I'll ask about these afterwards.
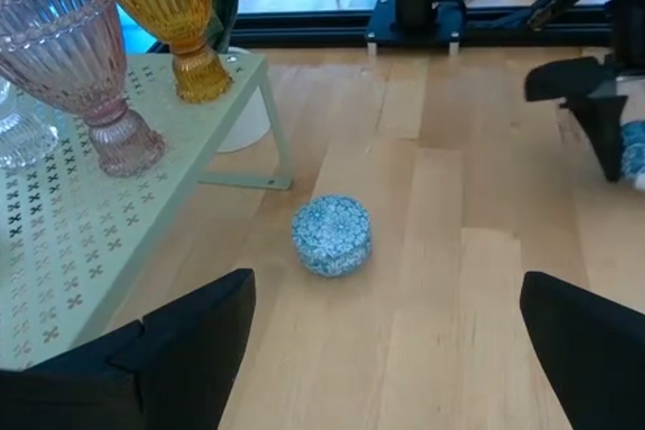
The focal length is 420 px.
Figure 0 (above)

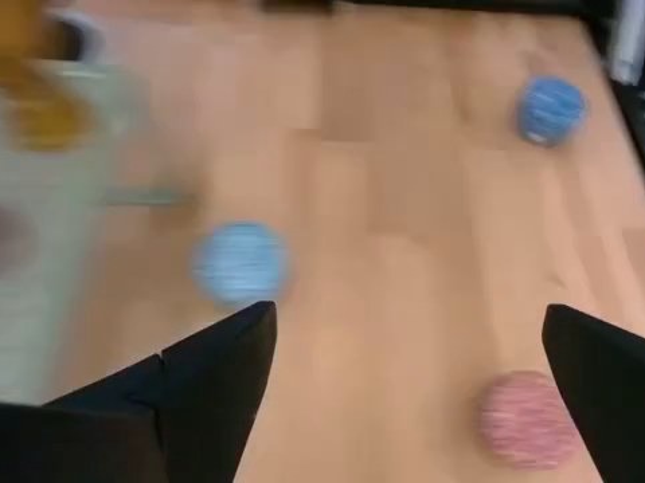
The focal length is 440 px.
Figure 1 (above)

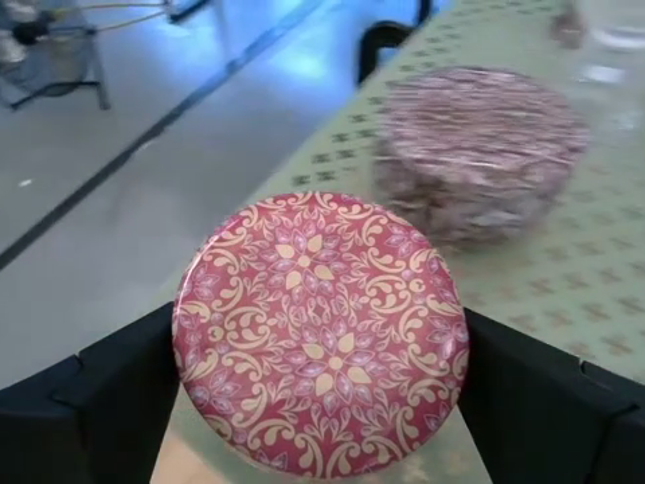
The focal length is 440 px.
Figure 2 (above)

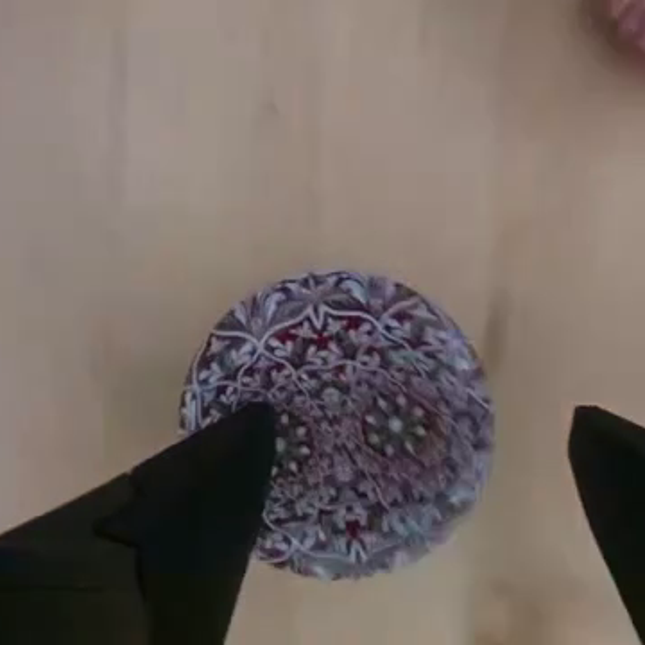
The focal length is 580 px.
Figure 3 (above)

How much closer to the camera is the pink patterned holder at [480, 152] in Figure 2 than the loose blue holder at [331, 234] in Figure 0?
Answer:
19.5 cm
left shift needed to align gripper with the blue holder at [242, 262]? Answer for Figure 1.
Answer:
Yes
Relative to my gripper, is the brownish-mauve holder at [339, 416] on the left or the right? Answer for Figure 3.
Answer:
Left
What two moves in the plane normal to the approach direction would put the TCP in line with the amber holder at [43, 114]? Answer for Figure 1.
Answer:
17.0 cm left and 4.4 cm up
